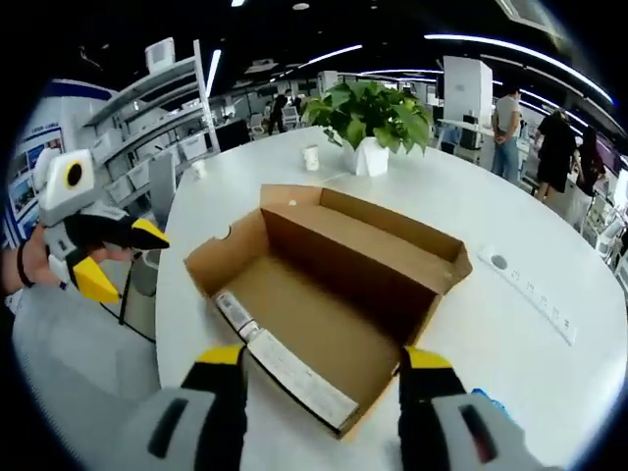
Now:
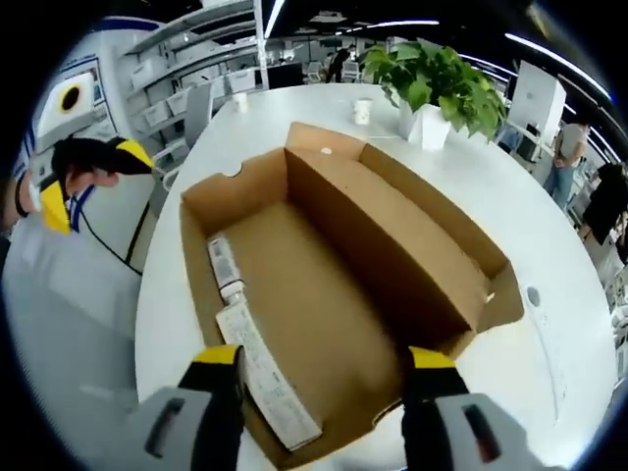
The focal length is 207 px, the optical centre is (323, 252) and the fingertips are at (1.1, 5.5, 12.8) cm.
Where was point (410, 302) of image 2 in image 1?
[391, 297]
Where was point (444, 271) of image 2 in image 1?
[410, 266]
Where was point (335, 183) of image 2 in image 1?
[308, 227]
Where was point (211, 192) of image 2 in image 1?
[209, 255]
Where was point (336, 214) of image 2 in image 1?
[316, 251]
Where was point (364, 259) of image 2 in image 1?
[347, 278]
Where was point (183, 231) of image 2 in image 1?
[197, 290]
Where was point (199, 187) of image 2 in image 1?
[199, 252]
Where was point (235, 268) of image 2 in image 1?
[246, 312]
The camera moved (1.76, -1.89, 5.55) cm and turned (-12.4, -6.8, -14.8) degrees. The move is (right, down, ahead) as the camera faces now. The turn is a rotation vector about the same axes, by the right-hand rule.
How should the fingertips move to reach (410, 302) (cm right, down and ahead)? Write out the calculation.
Same point in image 1: (391, 297)
Lens distortion: small
Corrected for the turn = (391, 297) rotated by (12.4, 6.8, 14.8) degrees = (408, 272)
Shift in y = 272 - 302 = -30 px
Pixels from centre = 272 - 252 = 20 px
Depth = (focal length * move down - pixels from centre * move ahead) / shift = (207 * (-1.89) - 20 * 5.55) / (-30) = (-391.23 - 111) / (-30) = -502.23 / (-30) = 16.7 cm
Right of the camera ≈ 7.7 cm
Down from the camera ≈ 4.4 cm
Offset = (right, down, depth) - fingertips = (7.7, 4.4, 16.7) - (1.1, 5.5, 12.8) = (6.6, -1.1, 3.9) cm
Between the fingers? no
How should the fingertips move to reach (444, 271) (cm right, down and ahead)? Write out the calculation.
Same point in image 1: (410, 266)
Lens distortion: noticeable, but triangulation still works here
Corrected for the turn = (410, 266) rotated by (12.4, 6.8, 14.8) degrees = (439, 247)
Shift in y = 247 - 271 = -24 px
Pixels from centre = 247 - 252 = -5 px
Depth = (focal length * move down - pixels from centre * move ahead) / shift = (207 * (-1.89) - (-5) * 5.55) / (-24) = (-391.23 - (-27.75)) / (-24) = -363.48 / (-24) = 15.1 cm
Right of the camera ≈ 10.1 cm
Down from the camera ≈ 1.5 cm
Offset = (right, down, depth) - fingertips = (10.1, 1.5, 15.1) - (1.1, 5.5, 12.8) = (9.0, -4.0, 2.3) cm
Between the fingers? no
